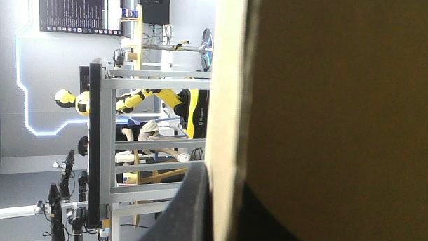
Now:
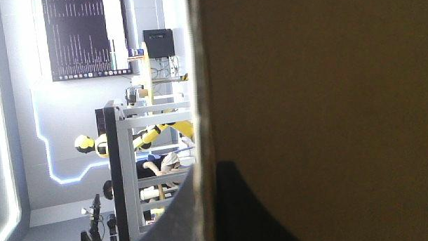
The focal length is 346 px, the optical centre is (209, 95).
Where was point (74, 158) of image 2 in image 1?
[52, 112]
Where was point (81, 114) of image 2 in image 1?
[65, 69]
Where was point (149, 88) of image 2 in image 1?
[139, 52]
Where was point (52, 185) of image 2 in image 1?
[26, 135]
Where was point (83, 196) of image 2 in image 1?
[57, 150]
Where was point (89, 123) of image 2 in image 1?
[72, 79]
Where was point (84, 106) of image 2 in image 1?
[69, 61]
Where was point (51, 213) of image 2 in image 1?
[23, 163]
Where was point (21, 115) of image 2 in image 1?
[3, 60]
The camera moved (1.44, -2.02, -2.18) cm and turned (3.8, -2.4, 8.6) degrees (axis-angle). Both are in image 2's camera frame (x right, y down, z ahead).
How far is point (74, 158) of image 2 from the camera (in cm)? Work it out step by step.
Same point in image 1: (52, 112)
Lens distortion: small
Corrected for the turn = (52, 112) rotated by (-3.8, 2.4, -8.6) degrees = (74, 157)
Disparity in y = 157 - 158 = -1 px, too small to triangulate
Depth ≈ 448.1 cm
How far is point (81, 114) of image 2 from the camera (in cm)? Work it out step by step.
Same point in image 1: (65, 69)
Lens distortion: small
Corrected for the turn = (65, 69) rotated by (-3.8, 2.4, -8.6) degrees = (81, 113)
Disparity in y = 113 - 114 = -1 px, too small to triangulate
Depth ≈ 443.3 cm
